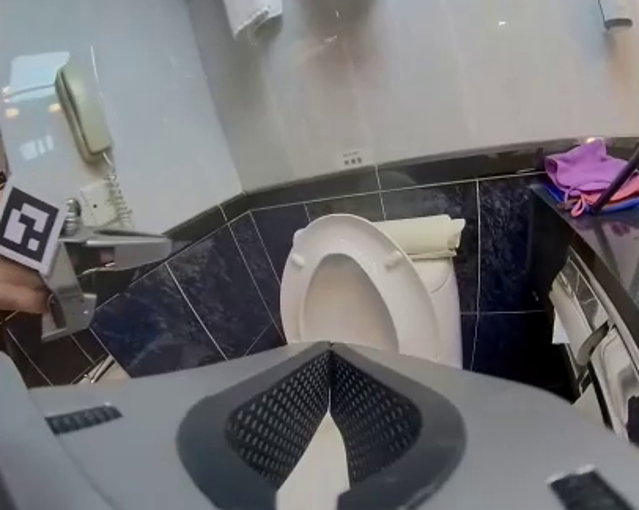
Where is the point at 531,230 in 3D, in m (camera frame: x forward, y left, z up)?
(0.438, -0.494, 0.043)

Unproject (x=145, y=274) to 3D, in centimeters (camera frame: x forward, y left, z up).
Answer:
(50.8, 41.6, -5.6)

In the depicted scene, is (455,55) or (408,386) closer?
(408,386)

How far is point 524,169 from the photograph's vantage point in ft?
1.258

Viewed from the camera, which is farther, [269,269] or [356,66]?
[269,269]

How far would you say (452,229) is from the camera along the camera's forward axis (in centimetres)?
46.9

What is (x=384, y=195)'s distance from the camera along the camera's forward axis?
564mm

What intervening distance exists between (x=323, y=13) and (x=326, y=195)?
45.9 centimetres

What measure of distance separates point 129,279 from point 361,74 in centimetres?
70.0

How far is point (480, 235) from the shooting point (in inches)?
19.95

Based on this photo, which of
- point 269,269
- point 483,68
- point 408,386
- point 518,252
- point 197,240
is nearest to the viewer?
point 408,386

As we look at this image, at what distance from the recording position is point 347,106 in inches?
18.95

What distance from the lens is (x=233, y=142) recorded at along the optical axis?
67.9 centimetres

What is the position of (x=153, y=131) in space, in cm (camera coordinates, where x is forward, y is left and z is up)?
(49.0, 43.0, 30.1)

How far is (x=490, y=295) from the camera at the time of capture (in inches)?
22.61

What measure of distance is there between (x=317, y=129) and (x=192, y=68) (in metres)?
0.456

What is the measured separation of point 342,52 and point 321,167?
0.942 ft

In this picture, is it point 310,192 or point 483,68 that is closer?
point 483,68

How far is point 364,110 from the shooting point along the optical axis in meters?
0.472

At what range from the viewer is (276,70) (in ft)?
1.627

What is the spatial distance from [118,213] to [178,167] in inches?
8.08

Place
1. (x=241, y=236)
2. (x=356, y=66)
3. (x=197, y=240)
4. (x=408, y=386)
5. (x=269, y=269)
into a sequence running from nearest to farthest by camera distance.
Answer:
(x=408, y=386), (x=356, y=66), (x=197, y=240), (x=241, y=236), (x=269, y=269)

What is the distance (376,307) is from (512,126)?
47.1 centimetres
